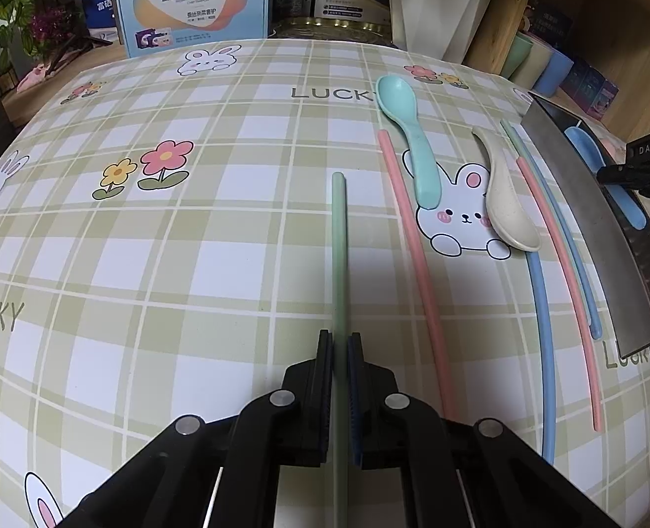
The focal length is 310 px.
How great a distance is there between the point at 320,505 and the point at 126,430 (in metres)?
0.090

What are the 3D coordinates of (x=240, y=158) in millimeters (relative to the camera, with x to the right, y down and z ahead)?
(-57, -71, 191)

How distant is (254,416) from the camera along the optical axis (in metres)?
0.070

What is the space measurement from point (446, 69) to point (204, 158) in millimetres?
343

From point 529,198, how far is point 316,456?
9.27 inches

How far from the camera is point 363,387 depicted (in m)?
0.087

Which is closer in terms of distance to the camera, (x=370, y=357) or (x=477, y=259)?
(x=370, y=357)

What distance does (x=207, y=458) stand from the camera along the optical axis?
6.2 cm

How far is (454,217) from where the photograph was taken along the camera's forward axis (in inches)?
7.02

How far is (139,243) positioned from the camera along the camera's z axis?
0.151m

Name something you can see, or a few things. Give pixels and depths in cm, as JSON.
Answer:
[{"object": "teal spoon", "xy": [407, 132], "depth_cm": 19.5}, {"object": "tray", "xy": [583, 211], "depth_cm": 18.2}, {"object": "cream spoon", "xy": [506, 201], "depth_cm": 17.5}, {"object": "green chopstick", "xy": [339, 251], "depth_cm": 15.8}]

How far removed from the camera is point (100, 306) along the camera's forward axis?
0.423 feet

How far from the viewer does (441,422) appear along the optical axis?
66 mm

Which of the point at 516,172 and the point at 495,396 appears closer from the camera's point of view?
the point at 495,396

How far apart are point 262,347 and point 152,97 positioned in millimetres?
277

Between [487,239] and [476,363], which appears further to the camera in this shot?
[487,239]

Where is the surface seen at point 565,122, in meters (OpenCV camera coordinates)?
(0.284, -0.170, 0.250)

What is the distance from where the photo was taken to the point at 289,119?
0.219m
